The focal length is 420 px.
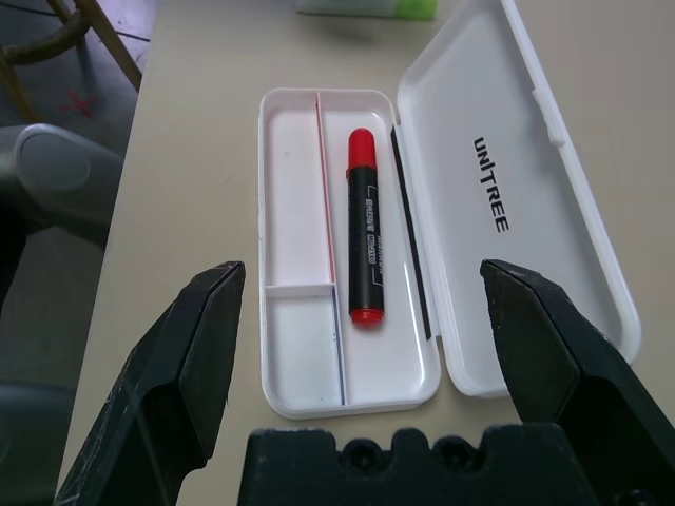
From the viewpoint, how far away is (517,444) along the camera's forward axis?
62 mm

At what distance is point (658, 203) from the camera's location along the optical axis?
28.2cm

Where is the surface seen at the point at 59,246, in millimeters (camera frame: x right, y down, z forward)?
(-619, -16, 936)

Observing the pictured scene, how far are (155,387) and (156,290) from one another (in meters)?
0.16

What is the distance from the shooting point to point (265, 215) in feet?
0.82

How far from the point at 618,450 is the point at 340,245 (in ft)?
0.60

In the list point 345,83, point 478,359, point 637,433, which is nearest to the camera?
point 637,433

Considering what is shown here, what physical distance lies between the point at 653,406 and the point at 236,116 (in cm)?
27.0

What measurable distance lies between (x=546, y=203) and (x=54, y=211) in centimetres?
40.4

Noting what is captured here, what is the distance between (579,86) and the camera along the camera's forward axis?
326 mm

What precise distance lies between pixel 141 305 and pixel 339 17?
10.53 inches

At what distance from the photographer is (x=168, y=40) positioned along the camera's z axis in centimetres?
30.5

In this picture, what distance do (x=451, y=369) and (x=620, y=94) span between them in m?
0.28

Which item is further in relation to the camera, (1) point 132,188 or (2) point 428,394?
(1) point 132,188

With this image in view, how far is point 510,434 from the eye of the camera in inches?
2.48

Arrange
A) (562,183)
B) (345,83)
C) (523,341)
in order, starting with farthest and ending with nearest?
(345,83) > (562,183) > (523,341)

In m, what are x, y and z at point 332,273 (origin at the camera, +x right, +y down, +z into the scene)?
(0.001, 0.012, 0.235)

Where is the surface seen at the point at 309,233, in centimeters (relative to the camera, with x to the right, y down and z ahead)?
(-1.3, -1.2, 24.6)

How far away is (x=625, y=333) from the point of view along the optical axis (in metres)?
0.14

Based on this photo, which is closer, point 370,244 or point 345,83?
point 370,244

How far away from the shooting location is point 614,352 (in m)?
0.08

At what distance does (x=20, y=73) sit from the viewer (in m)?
1.25

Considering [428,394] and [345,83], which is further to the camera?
[345,83]
